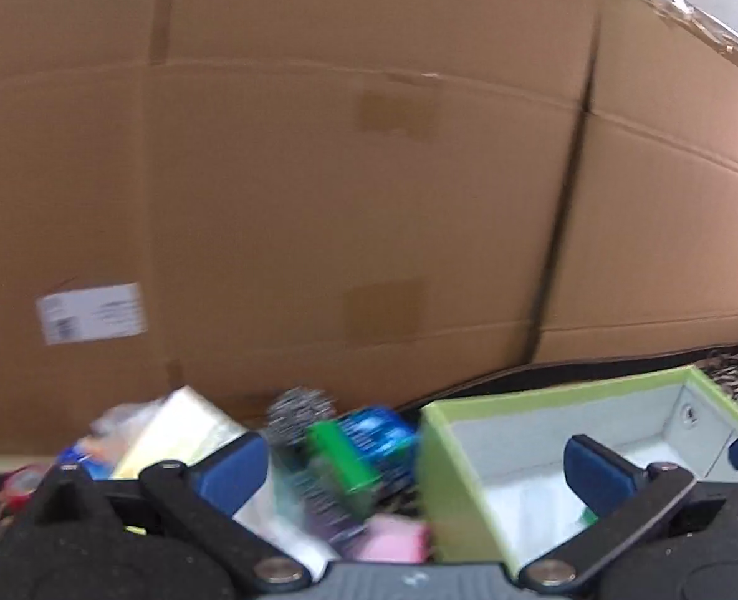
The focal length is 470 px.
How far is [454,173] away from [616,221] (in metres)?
0.19

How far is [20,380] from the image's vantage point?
12.12 inches

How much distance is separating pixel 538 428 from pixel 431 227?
183 mm

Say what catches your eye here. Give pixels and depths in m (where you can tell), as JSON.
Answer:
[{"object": "steel scourer", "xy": [297, 411]}, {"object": "tall cardboard wall", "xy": [349, 168], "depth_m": 0.328}, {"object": "light green box", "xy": [462, 456]}]

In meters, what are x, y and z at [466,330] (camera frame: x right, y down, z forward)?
(0.091, 0.028, 0.425)

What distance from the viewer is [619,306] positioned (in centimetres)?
46.7

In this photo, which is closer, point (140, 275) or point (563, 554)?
point (563, 554)

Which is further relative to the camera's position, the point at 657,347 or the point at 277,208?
the point at 657,347

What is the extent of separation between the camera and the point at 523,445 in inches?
13.49

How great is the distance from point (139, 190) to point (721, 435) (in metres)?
0.50

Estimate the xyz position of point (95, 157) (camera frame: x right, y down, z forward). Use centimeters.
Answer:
(-18.8, -9.8, 26.6)

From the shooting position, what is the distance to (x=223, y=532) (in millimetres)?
67

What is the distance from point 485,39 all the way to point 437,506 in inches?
13.63

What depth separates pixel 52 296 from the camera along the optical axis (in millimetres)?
293

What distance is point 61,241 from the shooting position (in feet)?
0.92

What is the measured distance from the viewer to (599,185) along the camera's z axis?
0.39m

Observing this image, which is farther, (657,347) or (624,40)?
(657,347)

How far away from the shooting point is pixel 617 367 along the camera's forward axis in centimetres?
50.4
